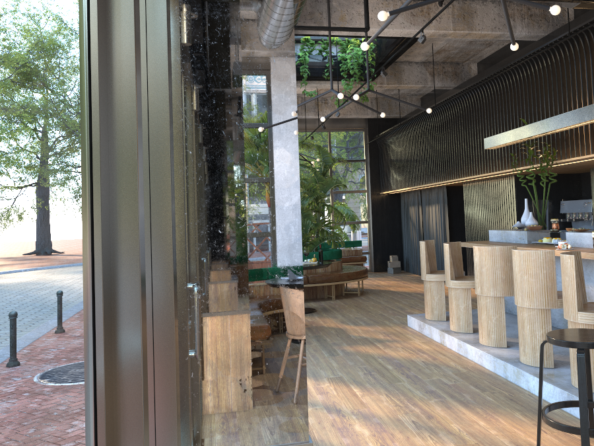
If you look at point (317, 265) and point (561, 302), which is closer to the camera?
point (561, 302)

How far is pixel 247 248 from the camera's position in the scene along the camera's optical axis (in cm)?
181

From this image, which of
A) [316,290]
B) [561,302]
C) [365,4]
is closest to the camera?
[561,302]

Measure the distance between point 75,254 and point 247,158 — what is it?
40.9 inches

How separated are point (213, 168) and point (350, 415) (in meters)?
3.10

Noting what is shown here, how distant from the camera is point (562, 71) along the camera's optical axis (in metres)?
6.91

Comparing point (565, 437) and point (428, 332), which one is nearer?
point (565, 437)

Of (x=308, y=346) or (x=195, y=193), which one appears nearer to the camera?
(x=195, y=193)

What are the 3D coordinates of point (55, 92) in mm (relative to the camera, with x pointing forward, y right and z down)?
(720, -287, -156)

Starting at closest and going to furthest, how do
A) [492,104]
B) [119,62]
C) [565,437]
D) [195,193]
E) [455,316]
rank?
[119,62] < [195,193] < [565,437] < [455,316] < [492,104]

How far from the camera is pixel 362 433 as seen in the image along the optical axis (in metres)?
4.02

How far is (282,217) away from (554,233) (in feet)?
17.3

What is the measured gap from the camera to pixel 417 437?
3.87 m

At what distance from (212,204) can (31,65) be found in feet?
3.85

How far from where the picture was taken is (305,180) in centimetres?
1097

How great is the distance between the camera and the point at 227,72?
5.91 feet

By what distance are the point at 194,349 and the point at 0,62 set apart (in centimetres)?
136

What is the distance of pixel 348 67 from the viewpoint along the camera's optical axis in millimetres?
10447

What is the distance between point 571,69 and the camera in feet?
22.0

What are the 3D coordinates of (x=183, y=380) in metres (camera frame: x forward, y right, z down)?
(1.79, -0.33, 0.46)

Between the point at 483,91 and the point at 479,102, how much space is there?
0.82 feet

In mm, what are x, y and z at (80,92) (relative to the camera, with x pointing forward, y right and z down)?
(849, -306, -185)

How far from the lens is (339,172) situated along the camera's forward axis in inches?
603
